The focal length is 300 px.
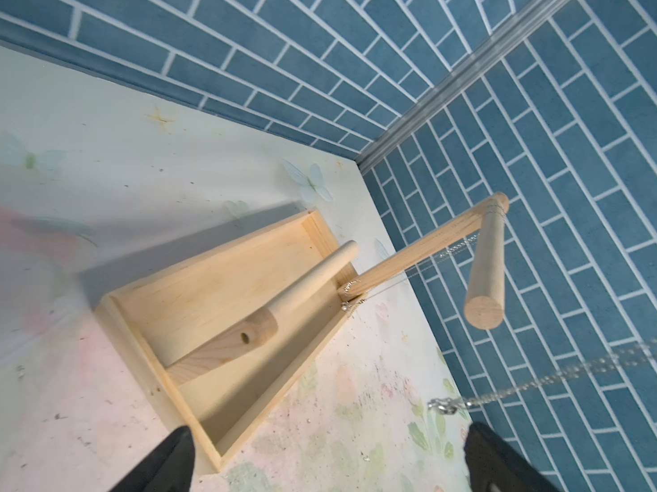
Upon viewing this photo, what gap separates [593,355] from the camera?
1.684 feet

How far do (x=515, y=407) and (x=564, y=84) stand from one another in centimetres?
57.2

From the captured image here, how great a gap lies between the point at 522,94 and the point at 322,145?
39.2 centimetres

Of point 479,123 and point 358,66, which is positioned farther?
point 479,123

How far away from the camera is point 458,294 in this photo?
65.2 cm

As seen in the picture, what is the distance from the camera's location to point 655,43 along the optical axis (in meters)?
0.462

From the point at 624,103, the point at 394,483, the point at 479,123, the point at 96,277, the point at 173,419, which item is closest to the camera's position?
the point at 173,419

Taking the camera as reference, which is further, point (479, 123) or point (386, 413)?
point (479, 123)

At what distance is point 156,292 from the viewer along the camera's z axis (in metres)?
0.275

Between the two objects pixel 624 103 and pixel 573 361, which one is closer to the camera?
pixel 624 103

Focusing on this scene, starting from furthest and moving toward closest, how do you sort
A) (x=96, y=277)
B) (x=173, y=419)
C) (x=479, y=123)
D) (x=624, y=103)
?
1. (x=479, y=123)
2. (x=624, y=103)
3. (x=96, y=277)
4. (x=173, y=419)

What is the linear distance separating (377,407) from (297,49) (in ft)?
1.605

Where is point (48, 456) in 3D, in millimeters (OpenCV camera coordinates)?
(-181, 127, 189)

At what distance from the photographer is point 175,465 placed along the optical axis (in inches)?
3.07

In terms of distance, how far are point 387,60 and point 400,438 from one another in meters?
0.563

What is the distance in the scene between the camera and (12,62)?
27.9 cm

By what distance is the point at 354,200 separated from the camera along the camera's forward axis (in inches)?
25.03

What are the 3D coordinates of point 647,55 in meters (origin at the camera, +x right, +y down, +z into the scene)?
(0.486, -0.272, 0.467)

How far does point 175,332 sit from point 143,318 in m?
0.029

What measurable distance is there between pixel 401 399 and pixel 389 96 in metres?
0.524

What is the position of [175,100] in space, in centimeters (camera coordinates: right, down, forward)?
(-20.9, -18.4, 41.7)

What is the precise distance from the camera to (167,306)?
10.99 inches

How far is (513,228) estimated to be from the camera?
1.908 ft
